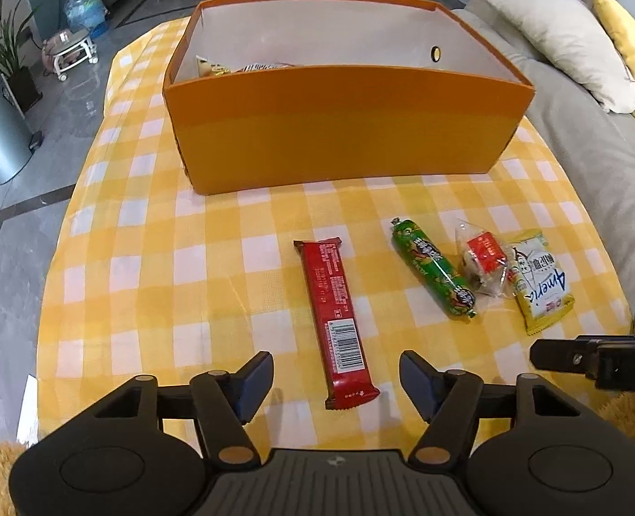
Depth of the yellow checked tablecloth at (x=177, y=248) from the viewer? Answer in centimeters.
25.3cm

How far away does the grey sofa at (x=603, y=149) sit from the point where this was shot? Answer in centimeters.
41.5cm

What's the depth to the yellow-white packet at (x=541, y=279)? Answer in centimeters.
24.0cm

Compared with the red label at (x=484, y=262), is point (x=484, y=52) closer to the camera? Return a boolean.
false

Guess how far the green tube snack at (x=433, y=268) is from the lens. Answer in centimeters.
23.4cm

